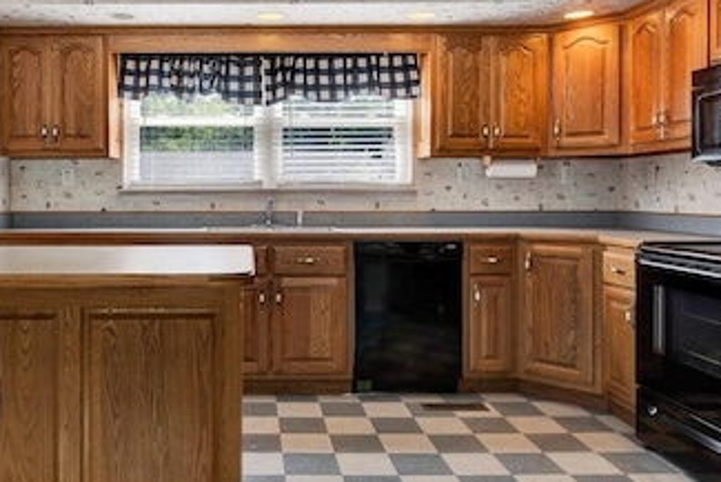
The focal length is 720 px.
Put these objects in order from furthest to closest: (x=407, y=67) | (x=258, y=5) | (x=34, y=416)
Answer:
(x=407, y=67) → (x=258, y=5) → (x=34, y=416)

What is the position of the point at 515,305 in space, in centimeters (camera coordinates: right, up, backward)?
(87, -36, -437)

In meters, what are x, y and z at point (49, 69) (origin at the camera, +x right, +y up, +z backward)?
(-1.90, 1.05, -4.14)

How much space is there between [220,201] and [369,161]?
40.4 inches

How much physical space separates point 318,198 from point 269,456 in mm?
2010

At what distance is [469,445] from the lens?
3.47m

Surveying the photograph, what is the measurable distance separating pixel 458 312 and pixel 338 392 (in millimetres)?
834

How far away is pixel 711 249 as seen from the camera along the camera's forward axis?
317 cm

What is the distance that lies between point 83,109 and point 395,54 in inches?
78.4

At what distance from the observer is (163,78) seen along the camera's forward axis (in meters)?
4.40

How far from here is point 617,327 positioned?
3.90m

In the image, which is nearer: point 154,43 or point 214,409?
point 214,409

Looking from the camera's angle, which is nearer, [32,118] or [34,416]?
[34,416]

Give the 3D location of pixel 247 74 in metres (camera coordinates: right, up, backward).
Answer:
(-0.73, 1.07, -4.52)

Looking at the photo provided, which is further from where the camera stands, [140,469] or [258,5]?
[258,5]

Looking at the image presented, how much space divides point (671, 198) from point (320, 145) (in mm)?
2101

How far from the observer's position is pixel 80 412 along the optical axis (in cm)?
213

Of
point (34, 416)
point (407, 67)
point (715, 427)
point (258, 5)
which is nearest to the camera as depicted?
point (34, 416)

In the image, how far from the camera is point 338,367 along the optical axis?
421cm

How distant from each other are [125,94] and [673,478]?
3512 millimetres

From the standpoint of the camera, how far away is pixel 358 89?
4592 millimetres

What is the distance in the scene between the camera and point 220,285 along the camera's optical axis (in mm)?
2044

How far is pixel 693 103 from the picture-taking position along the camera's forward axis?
364 centimetres
